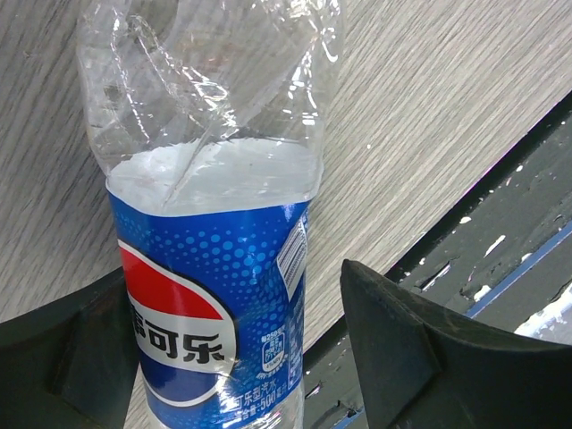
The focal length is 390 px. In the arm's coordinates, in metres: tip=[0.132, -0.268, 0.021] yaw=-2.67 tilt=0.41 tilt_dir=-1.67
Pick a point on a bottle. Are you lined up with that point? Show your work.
Bottle: pixel (209, 71)
Where the gripper would land: (244, 263)
Gap right in the image ~ -0.010 m
Gap up in the image ~ 0.071 m
Image right, in the arm's axes = (cos(yaw), sin(yaw)) = (cos(-2.67), sin(-2.67)) = (-0.891, -0.454)
Image up, in the arm's axes = (-sin(yaw), cos(yaw)) = (0.454, -0.891)
Move = gap right * image right + gap up * image up = -0.010 * (-0.891, -0.454) + 0.071 * (0.454, -0.891) = (0.041, -0.059) m
New position = tip + move = (0.132, -0.268) + (0.041, -0.059) = (0.173, -0.327) m
Length of the move = sqrt(0.041**2 + (-0.059)**2) = 0.072 m
Lined up (within 0.02 m)? 0.072 >= 0.02, so no
